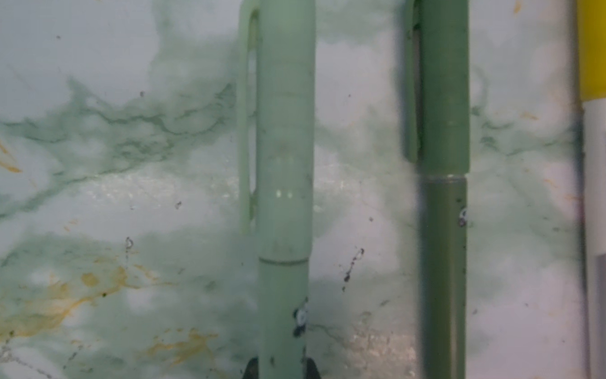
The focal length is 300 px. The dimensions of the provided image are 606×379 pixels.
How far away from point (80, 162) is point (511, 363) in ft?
0.53

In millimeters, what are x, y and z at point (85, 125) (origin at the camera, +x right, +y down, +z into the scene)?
(-69, -19, 92)

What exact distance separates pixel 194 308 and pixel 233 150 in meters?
0.05

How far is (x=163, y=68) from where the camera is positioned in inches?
3.67

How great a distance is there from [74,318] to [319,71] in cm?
11.1

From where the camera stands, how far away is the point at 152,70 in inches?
3.66

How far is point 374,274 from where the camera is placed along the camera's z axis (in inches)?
4.14

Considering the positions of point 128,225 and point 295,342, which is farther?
point 128,225

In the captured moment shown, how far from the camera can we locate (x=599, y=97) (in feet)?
0.34

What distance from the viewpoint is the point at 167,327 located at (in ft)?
0.32

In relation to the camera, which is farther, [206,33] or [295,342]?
[206,33]

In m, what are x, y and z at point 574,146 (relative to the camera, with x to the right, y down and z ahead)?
(0.091, -0.013, 0.110)

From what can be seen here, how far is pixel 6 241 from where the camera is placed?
0.09m

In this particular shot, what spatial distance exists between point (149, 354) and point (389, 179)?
0.321ft

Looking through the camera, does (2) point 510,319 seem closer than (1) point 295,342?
No

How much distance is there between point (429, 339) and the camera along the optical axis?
0.349 feet

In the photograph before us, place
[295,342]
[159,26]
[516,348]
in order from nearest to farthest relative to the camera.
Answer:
1. [295,342]
2. [159,26]
3. [516,348]

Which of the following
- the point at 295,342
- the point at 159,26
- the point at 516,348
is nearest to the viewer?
the point at 295,342

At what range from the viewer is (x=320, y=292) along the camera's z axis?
0.339 ft

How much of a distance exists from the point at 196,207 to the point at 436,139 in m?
0.08

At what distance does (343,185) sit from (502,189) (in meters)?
0.05

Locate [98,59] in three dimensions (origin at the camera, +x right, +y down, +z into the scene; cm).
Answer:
(-6.4, -3.8, 9.1)

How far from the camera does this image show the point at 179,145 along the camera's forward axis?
0.10 meters
